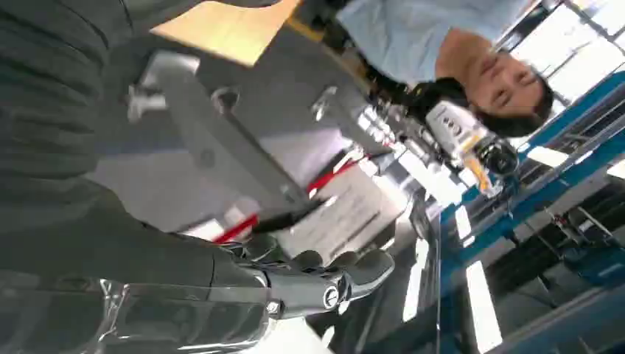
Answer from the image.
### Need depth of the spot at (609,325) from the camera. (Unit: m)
1.641 m

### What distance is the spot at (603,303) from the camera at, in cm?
162.7 cm

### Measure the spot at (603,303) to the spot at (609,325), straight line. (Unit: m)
0.127 m

